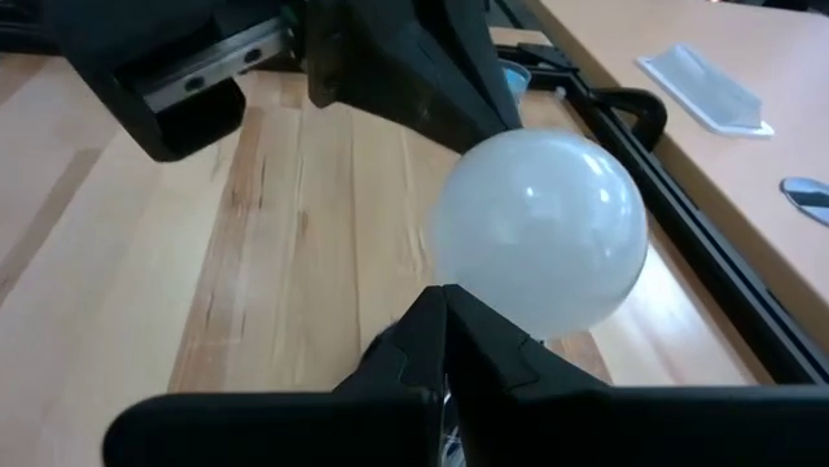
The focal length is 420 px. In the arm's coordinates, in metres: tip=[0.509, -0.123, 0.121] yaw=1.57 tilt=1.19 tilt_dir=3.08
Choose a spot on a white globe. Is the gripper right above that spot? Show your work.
White globe: at (543, 231)
Going straight down, the gripper lands at: (395, 463)
Gap right in the image ≈ 0.023 m
Gap up in the image ≈ 0.015 m
Image right, in the arm's axes = (cos(yaw), sin(yaw)) = (cos(1.57), sin(1.57)) = (0.001, 1.000)
Image up, in the arm's axes = (-sin(yaw), cos(yaw)) = (-1.000, 0.001)
Move = gap right × image right + gap up × image up = 0.023 × (0.001, 1.000) + 0.015 × (-1.000, 0.001) = (-0.015, 0.023) m
Target = tip + move = (0.509, -0.123) + (-0.015, 0.023) = (0.494, -0.100) m
Length of the move = √((-0.015)² + 0.023²) = 0.027 m
Lined up (within 0.02 m)? 0.027 ≥ 0.02, so no
